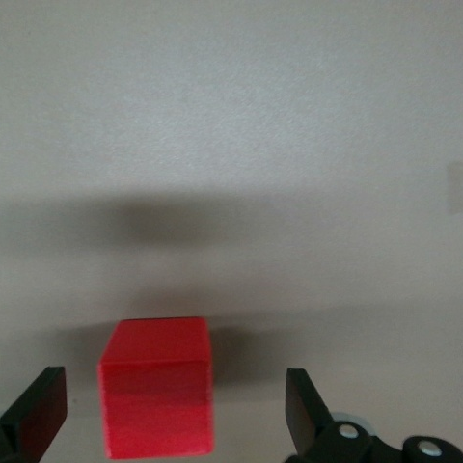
Query: I'd like the distance from the camera to the red cube.
Result: 16.3 cm.
Query: How much left-right adjustment before the fingers are lined up with the red cube?
Result: Left by 0.9 cm.
